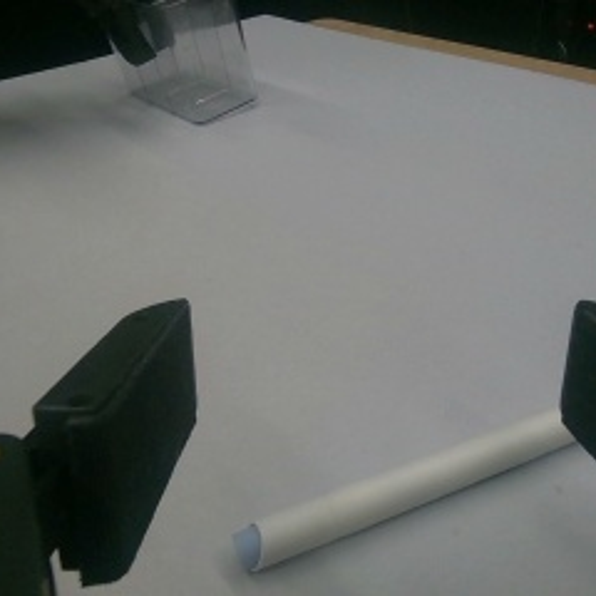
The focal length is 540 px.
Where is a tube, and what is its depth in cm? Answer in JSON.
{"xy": [415, 490], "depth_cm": 15.8}
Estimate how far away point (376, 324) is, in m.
0.227
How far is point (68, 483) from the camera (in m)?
0.063
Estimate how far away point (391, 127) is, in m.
0.393
